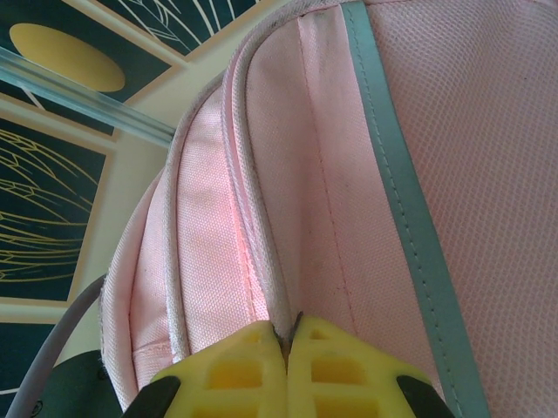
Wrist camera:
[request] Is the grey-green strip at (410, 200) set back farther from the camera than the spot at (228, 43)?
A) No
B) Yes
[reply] A)
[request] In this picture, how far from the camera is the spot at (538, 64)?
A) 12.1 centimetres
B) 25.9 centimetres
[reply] A)
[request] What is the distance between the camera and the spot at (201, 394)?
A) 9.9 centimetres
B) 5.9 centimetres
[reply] B)
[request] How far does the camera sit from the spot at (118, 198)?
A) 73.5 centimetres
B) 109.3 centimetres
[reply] A)
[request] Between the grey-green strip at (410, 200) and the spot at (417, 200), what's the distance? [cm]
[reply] 0.2 centimetres
